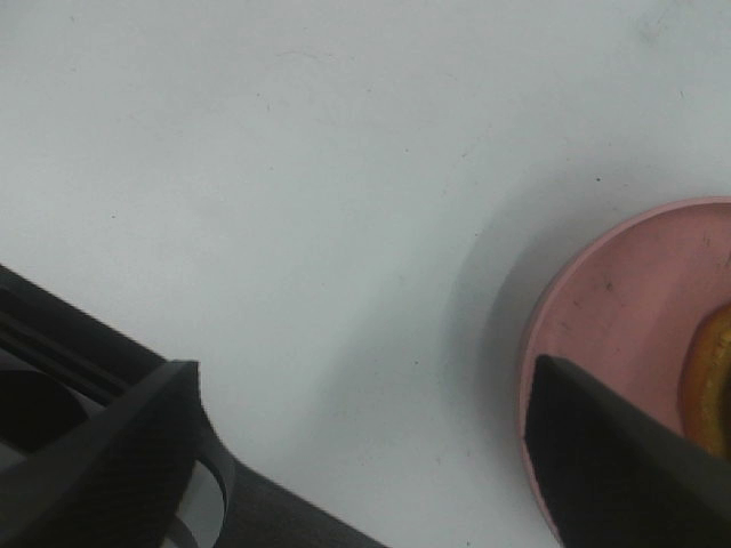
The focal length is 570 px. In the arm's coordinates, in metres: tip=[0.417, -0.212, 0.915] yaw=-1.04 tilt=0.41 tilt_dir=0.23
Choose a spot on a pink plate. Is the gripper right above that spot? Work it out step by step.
Pink plate: pixel (604, 309)
Spot straight below the gripper: (314, 321)
Error right in the image ~ 0.147 m
Error up in the image ~ 0.006 m
Image right, in the arm's axes = (cos(yaw), sin(yaw)) = (cos(-1.04), sin(-1.04)) = (0.506, -0.862)
Image up, in the arm's axes = (-sin(yaw), cos(yaw)) = (0.862, 0.506)
Move = error right * image right + error up * image up = 0.147 * (0.506, -0.862) + 0.006 * (0.862, 0.506) = (0.080, -0.124) m
New position = tip + move = (0.417, -0.212) + (0.080, -0.124) = (0.497, -0.336) m
Distance to move = sqrt(0.080**2 + (-0.124)**2) = 0.148 m
Lined up (within 0.02 m)? 0.148 >= 0.02, so no
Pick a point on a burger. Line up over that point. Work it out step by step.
Burger: pixel (709, 378)
Spot straight below the gripper: (314, 321)
Error right in the image ~ 0.183 m
Error up in the image ~ -0.024 m
Image right, in the arm's axes = (cos(yaw), sin(yaw)) = (cos(-1.04), sin(-1.04)) = (0.506, -0.862)
Image up, in the arm's axes = (-sin(yaw), cos(yaw)) = (0.862, 0.506)
Move = error right * image right + error up * image up = 0.183 * (0.506, -0.862) + (-0.024) * (0.862, 0.506) = (0.072, -0.170) m
New position = tip + move = (0.417, -0.212) + (0.072, -0.170) = (0.489, -0.382) m
Distance to move = sqrt(0.072**2 + (-0.170)**2) = 0.185 m
Lined up before the move (within 0.02 m)? 0.185 >= 0.02, so no
